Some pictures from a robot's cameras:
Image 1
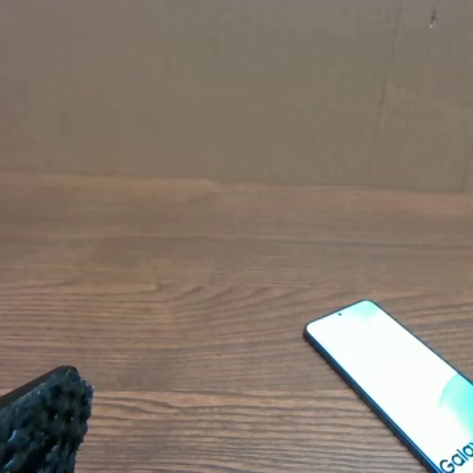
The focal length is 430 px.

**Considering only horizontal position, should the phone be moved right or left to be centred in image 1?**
Left

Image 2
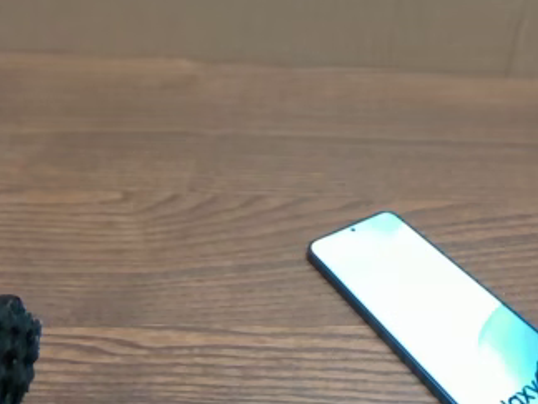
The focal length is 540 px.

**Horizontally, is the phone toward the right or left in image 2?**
Right

